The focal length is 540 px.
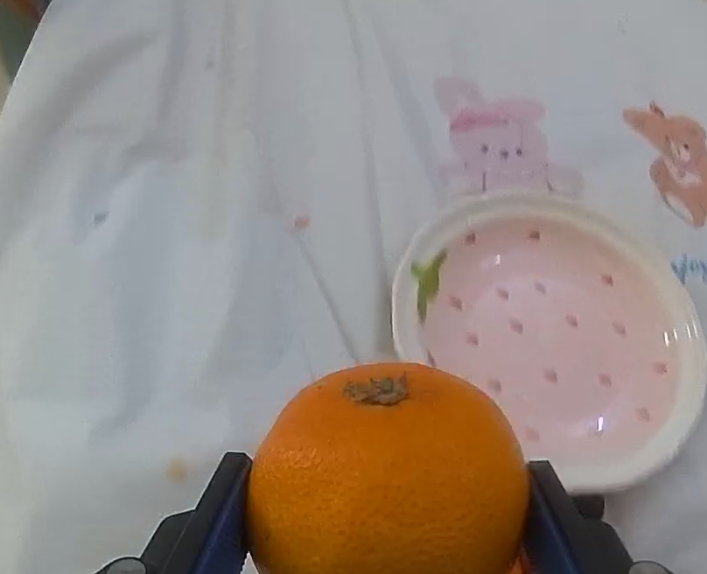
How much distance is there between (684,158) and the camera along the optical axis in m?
0.395

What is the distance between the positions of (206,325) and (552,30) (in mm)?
447

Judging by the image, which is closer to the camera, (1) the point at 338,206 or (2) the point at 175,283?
(2) the point at 175,283

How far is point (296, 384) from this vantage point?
273mm

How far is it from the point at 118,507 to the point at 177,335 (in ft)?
0.315

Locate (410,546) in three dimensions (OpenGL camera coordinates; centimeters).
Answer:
(0.9, -4.2, -8.1)

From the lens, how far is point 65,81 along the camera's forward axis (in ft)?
1.093

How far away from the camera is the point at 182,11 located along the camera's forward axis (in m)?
0.423

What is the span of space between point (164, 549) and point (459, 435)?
0.185 feet

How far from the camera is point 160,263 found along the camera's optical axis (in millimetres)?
305

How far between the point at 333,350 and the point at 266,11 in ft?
1.117

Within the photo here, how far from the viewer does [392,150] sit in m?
0.377

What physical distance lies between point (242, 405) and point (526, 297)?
18.6cm

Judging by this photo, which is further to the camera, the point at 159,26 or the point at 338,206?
the point at 159,26

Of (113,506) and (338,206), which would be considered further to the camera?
(338,206)

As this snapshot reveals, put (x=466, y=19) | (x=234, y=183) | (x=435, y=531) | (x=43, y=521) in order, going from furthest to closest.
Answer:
(x=466, y=19)
(x=234, y=183)
(x=43, y=521)
(x=435, y=531)

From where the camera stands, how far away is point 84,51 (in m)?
0.342

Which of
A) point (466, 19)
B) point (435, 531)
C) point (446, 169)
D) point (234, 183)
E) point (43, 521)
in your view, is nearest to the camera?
point (435, 531)

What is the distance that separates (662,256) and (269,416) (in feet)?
0.886

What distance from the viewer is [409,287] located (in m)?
0.304

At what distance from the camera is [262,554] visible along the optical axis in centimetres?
9.4

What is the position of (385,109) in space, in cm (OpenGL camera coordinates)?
(2.3, 13.6, -39.7)

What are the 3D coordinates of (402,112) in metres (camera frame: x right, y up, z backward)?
(0.037, 0.135, -0.399)
